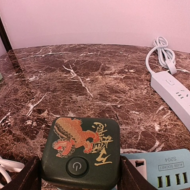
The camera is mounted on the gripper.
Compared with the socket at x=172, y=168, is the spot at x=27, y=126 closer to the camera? nope
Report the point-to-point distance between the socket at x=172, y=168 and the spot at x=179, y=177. From the socket at x=172, y=168 to the spot at x=179, y=177 it is 1.4 cm.
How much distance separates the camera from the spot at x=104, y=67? Seen from the camera, the spot at x=104, y=67 lies at a depth of 34.5 cm.
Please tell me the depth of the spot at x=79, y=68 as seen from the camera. Looking through the camera, the spot at x=79, y=68 is about 35.6 cm away.
